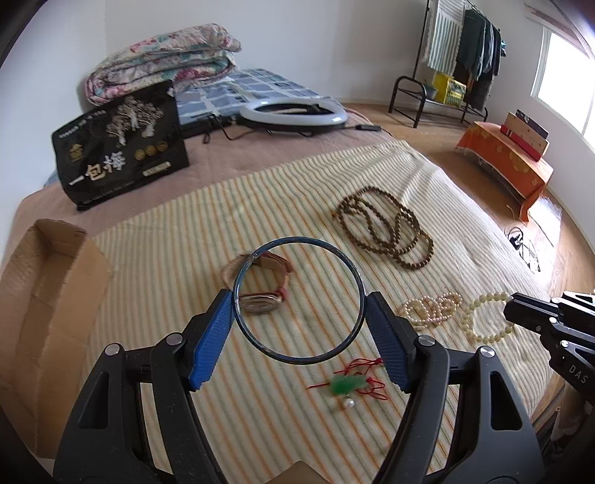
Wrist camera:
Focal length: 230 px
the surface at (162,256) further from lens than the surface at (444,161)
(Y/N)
N.
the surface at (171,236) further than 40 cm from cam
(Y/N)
N.
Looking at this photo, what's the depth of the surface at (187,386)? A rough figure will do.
6 cm.
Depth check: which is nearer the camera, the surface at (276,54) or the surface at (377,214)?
The surface at (377,214).
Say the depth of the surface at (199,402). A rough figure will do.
13 cm.
